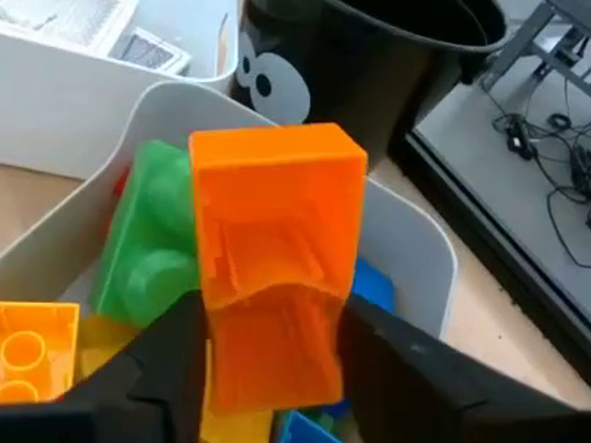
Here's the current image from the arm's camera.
Can you tell me whether the surface at <135, 241> or the surface at <224, 394> is closer to the camera? Answer: surface at <224, 394>
Tell me which of the surface at <198, 357> and the surface at <580, 401> sits nearer to the lens. Answer: surface at <198, 357>
camera to the orange brick at <275, 258> distance pls
Answer in cm. No need to be exact. Number only. Answer: 9
Length of the straight line joining the surface at <541, 47> and the orange brick at <275, 258>? Answer in cm. No need to be exact. Number only. Answer: 287
Find how much deeper the surface at <541, 47> is than the surface at <166, 19> in this image. Answer in cm. No need to be exact. Number only. Answer: 225
Compute the depth of the surface at <486, 182> in camera coordinates. Answer in cm. No need to be exact. Number only. Answer: 206
